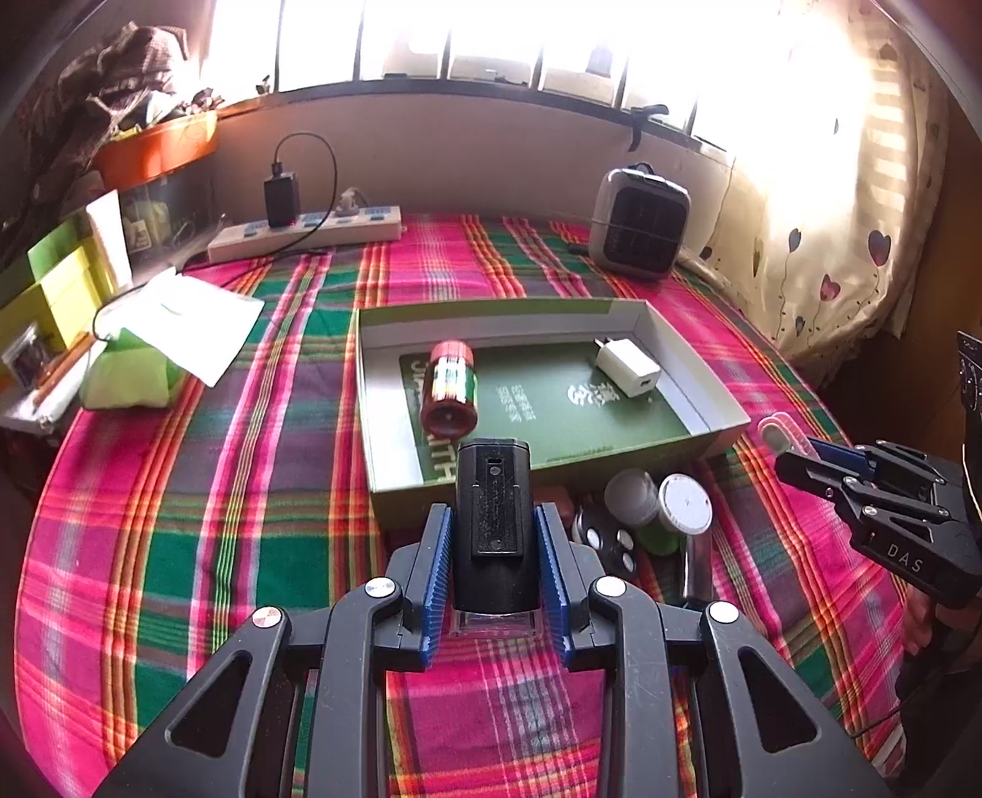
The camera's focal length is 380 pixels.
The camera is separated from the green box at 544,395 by 0.253 meters.
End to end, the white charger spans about 0.052 meters.
